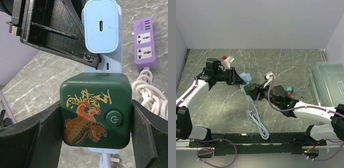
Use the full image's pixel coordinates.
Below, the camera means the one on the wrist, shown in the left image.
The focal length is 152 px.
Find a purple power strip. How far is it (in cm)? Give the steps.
Pixel: (145, 43)
Opposite edges: (134, 45), (154, 43)
Apparent span = √((154 - 134)² + (45 - 43)²) = 20 px
Actual span ≈ 5.0 cm
Depth = focal length × actual span / apparent span = 152 × 5.0 / 20 = 38.0 cm
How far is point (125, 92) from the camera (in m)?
0.11
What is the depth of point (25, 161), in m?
0.07
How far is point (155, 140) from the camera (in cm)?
7.2
